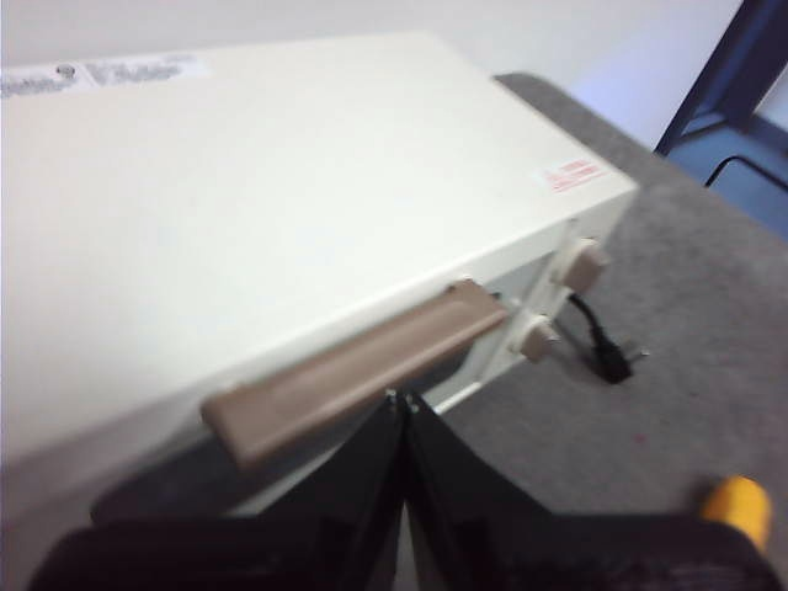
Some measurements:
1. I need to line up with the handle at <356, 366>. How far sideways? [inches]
Left 0.8 in
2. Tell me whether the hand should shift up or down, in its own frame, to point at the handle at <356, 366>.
Down
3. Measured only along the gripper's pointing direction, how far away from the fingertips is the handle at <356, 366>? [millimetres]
89 mm
